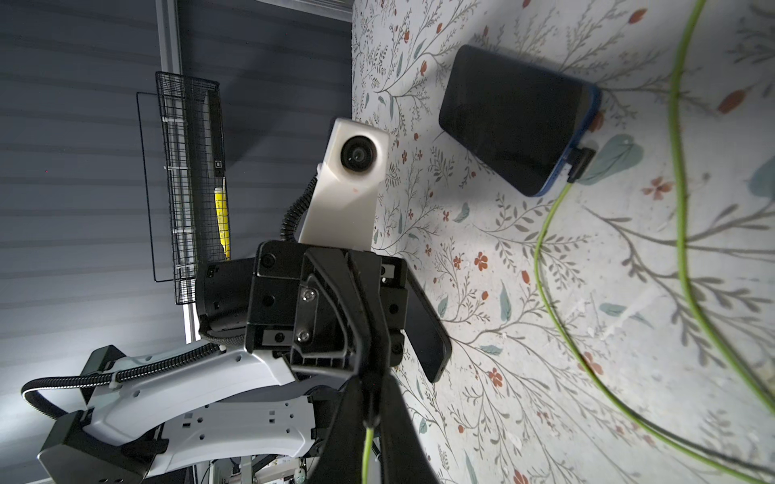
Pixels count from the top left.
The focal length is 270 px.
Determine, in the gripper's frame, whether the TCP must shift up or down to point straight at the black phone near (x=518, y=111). up
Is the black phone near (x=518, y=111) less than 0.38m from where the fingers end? yes
